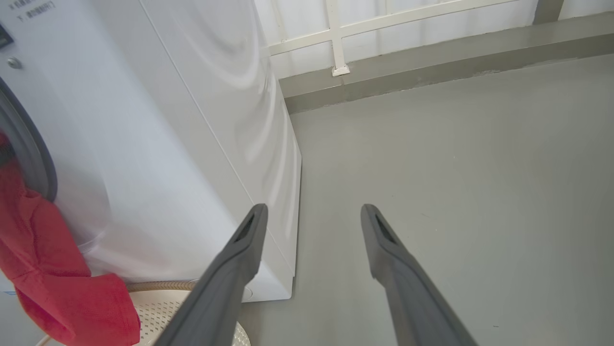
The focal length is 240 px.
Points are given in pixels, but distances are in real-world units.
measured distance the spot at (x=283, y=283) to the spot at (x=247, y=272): 0.344 meters
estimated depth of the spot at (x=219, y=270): 0.073 meters
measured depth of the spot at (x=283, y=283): 0.403 meters
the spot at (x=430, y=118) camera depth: 0.779 meters
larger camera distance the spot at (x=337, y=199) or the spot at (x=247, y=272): The spot at (x=337, y=199)
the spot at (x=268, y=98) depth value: 0.498 meters
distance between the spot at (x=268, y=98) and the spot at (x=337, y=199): 0.300 meters
